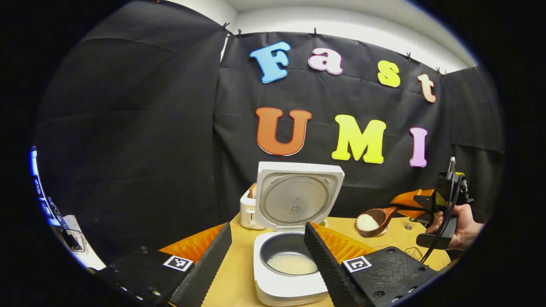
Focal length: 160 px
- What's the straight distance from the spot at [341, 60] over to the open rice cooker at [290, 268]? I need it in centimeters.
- 118.0 cm
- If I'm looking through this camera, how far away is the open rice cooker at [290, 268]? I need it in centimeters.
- 34.0 cm
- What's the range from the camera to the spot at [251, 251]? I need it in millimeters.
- 468 mm
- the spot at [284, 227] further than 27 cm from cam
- Yep
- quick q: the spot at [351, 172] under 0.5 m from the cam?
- Nope
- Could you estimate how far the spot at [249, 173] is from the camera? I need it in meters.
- 0.894 m
